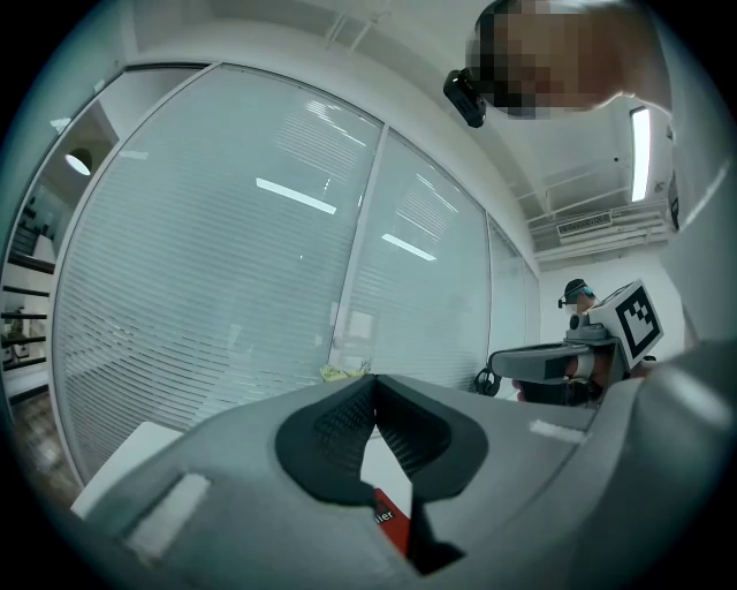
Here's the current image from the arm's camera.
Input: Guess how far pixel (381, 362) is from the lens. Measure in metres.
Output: Somewhere near 0.649 metres.
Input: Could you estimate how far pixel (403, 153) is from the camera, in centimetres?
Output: I'd estimate 83.8 centimetres.
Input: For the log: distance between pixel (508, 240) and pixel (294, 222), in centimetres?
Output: approx 200.5 centimetres
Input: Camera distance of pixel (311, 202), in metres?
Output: Looks like 0.555 metres.
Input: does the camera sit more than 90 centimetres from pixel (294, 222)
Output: nope
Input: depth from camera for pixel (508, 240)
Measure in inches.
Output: That's 59.8 inches.
